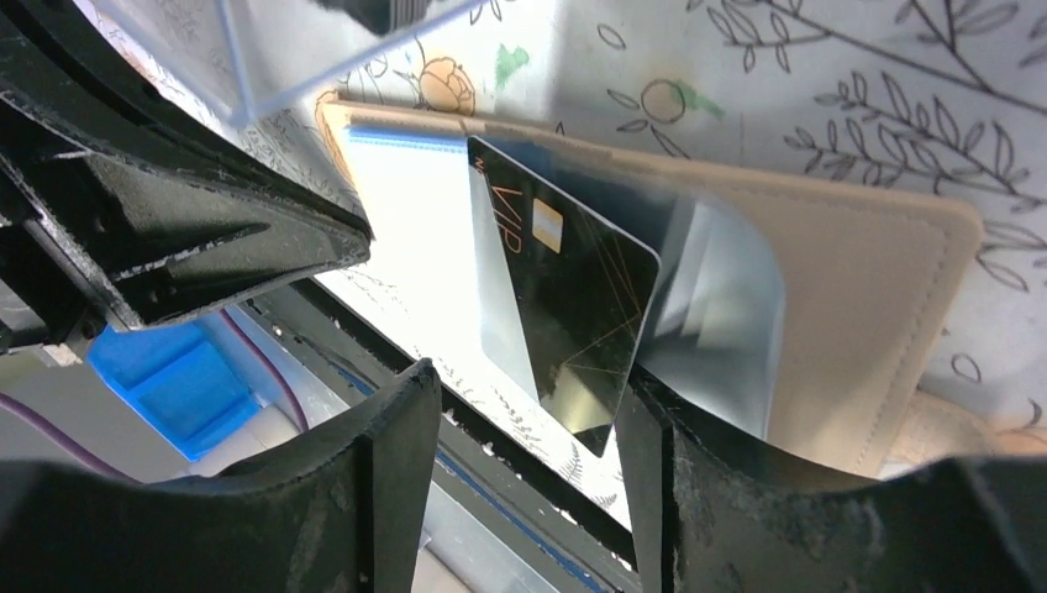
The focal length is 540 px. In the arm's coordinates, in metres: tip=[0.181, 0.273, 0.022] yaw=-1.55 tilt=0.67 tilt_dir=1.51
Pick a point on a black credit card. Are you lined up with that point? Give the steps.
Black credit card: at (583, 268)
Going straight down, the gripper lands at: (542, 351)
Error right in the image ≈ 0.013 m
Error up in the image ≈ 0.041 m
Image right, in the arm's axes = (cos(yaw), sin(yaw)) = (cos(-1.55), sin(-1.55)) = (0.021, -1.000)
Image up, in the arm's axes = (-sin(yaw), cos(yaw)) = (1.000, 0.021)
Move = error right * image right + error up * image up = 0.013 * (0.021, -1.000) + 0.041 * (1.000, 0.021) = (0.041, -0.012) m
Target = tip + move = (0.181, 0.273) + (0.041, -0.012) = (0.222, 0.261) m
Distance to move = sqrt(0.041^2 + (-0.012)^2) = 0.043 m
Lined up (within 0.02 m)? 0.043 >= 0.02, so no
